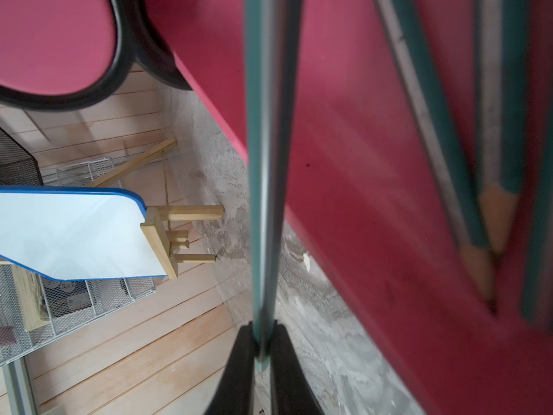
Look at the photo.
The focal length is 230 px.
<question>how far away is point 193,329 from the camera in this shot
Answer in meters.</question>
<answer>0.613</answer>
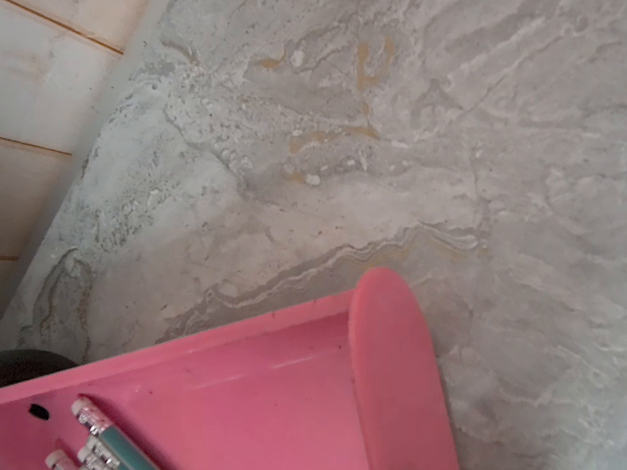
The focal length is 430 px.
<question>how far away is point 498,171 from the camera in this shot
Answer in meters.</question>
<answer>0.121</answer>
